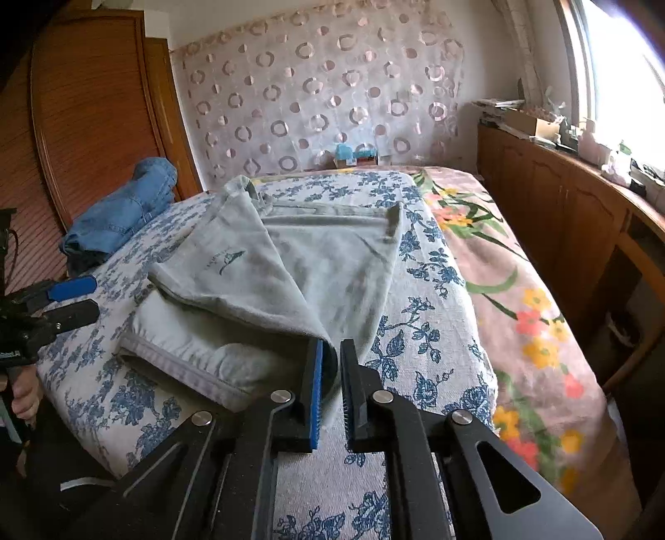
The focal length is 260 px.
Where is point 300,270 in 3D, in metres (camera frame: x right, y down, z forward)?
(-0.022, -0.018, 0.224)

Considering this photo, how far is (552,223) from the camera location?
1044mm

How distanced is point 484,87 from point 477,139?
0.49 meters

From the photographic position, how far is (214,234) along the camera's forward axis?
9.36 inches

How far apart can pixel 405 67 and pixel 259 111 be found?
122.9cm

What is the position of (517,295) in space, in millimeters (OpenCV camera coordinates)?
(439, 8, 508)

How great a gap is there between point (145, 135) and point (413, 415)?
153.3 cm

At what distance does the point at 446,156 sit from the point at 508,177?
636mm

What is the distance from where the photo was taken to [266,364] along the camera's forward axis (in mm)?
147

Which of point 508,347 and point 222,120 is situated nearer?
point 508,347

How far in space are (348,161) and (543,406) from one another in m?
1.96

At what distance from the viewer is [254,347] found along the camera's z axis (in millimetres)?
158

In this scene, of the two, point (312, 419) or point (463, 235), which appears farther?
point (463, 235)

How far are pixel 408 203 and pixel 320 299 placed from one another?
201mm

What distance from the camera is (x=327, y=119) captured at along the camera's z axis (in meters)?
1.84

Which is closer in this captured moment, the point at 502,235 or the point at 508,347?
the point at 508,347

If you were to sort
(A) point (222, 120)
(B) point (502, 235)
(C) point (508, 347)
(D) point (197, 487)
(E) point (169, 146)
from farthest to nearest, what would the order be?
(A) point (222, 120), (E) point (169, 146), (B) point (502, 235), (C) point (508, 347), (D) point (197, 487)

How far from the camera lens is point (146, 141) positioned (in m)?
0.97

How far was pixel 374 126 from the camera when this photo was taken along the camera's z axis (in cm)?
184.7

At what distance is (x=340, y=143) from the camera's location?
197.5 cm

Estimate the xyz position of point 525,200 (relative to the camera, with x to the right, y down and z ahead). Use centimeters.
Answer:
(123.9, -57.8, 126.7)

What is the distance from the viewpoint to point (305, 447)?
0.07 metres

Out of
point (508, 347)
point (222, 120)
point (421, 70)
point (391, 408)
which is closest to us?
point (391, 408)
